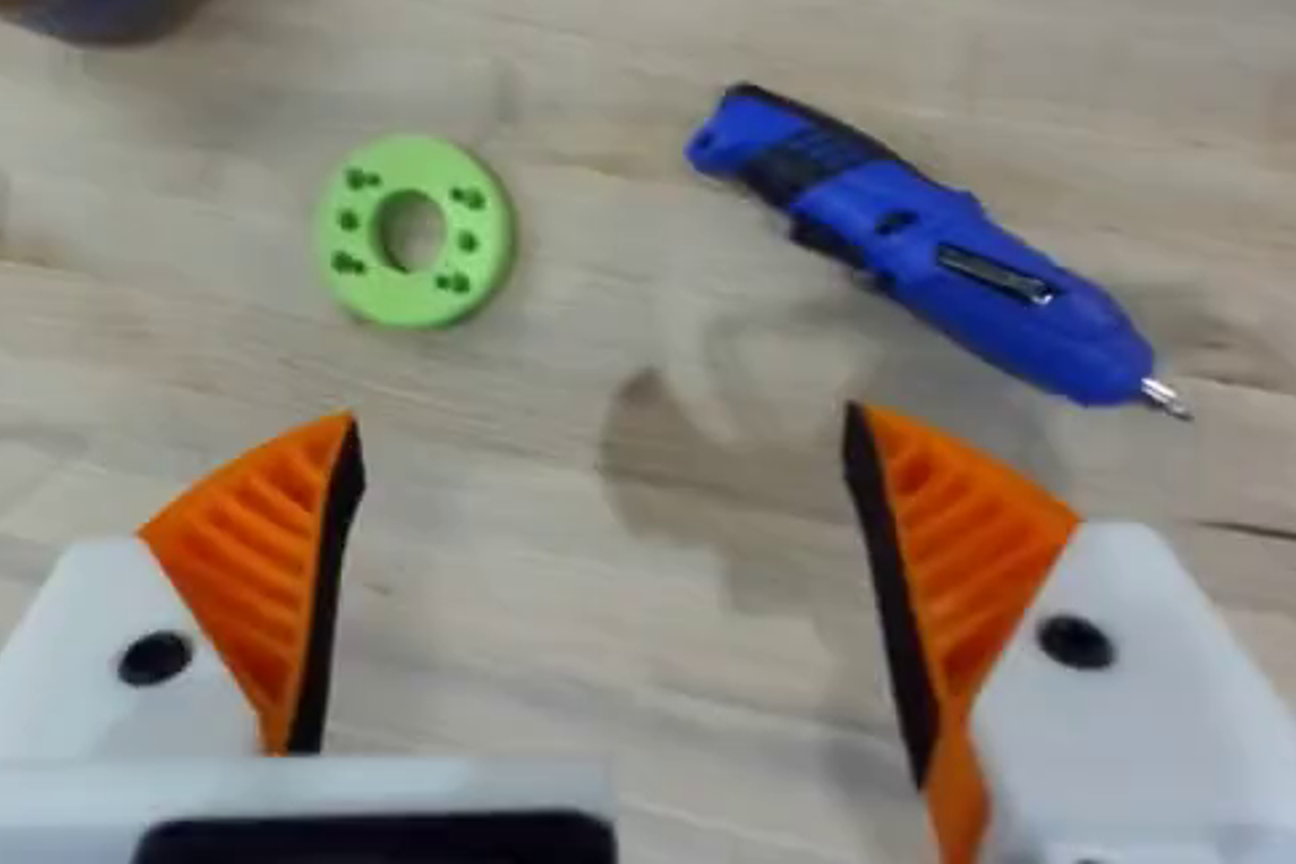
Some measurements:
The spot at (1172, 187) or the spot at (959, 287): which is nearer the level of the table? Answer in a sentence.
It's the spot at (1172, 187).
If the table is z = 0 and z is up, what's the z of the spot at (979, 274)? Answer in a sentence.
Its height is 4.2 cm.
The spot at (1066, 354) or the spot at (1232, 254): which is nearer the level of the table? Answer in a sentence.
The spot at (1232, 254) is lower.
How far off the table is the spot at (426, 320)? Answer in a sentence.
Its height is 2.1 cm.
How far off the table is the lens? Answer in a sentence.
The camera is at 44.7 cm.
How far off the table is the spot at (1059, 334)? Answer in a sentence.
It's 4.0 cm up.
